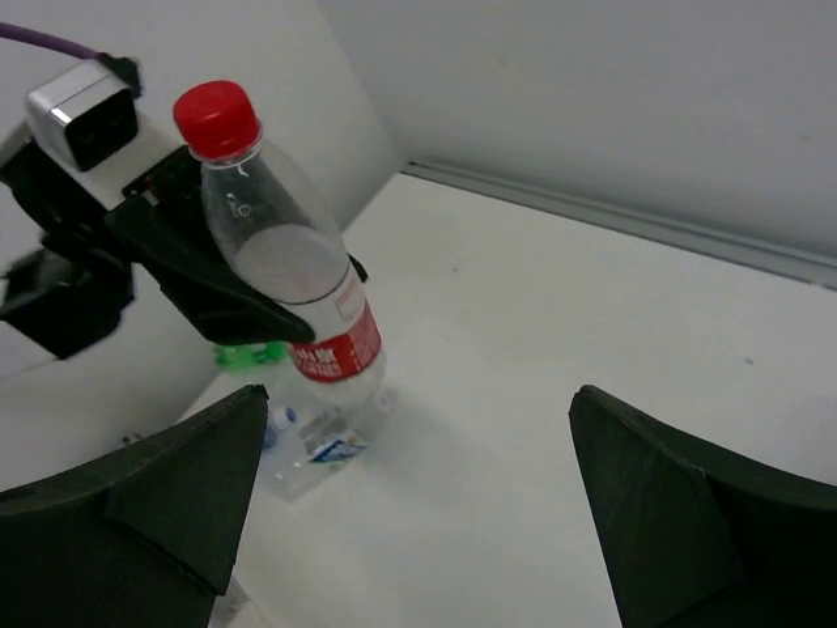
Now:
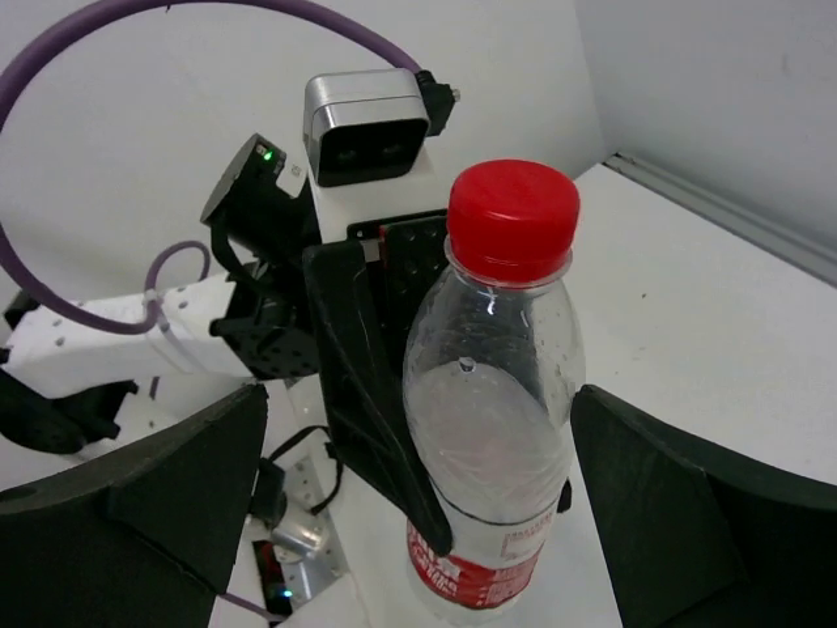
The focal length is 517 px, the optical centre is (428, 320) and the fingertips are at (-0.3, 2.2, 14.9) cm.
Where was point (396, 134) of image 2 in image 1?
[113, 108]
